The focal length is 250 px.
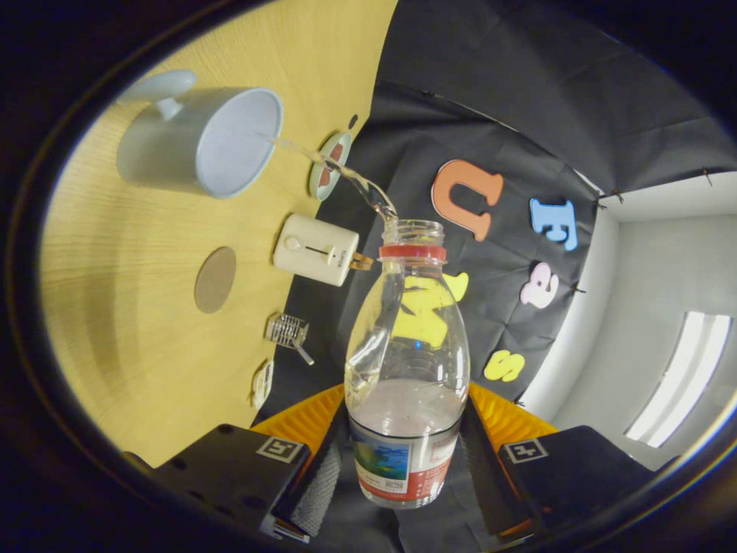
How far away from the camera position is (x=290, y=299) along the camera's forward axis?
841 mm

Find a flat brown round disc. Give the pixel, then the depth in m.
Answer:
(215,279), 0.290 m

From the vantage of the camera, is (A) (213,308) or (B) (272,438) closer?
(B) (272,438)

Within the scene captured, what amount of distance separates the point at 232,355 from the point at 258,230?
0.27 metres

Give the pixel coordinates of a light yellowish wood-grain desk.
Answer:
[137, 322]

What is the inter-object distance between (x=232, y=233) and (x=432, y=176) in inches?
30.18

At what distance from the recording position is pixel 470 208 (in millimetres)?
892

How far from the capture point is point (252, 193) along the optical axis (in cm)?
30.9

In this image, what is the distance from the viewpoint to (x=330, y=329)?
88.3 cm

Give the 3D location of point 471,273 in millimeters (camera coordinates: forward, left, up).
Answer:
(948, -410, 15)

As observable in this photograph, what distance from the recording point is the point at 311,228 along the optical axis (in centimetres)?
46.9

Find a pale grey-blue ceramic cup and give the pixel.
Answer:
(202, 142)

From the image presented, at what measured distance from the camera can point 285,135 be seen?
30.4 cm

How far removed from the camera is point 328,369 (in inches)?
36.06

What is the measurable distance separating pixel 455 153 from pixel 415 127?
0.650ft

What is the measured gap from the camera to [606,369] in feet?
4.44

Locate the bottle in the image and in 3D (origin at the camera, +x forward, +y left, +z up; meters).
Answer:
(406, 384), at (0.094, -0.014, -0.051)

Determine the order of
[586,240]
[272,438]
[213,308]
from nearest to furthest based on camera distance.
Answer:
1. [272,438]
2. [213,308]
3. [586,240]

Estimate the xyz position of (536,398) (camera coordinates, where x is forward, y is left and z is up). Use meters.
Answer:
(1.525, -1.366, -1.181)

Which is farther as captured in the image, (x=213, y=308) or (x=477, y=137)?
(x=477, y=137)

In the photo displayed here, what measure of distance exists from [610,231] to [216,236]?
271.4 centimetres
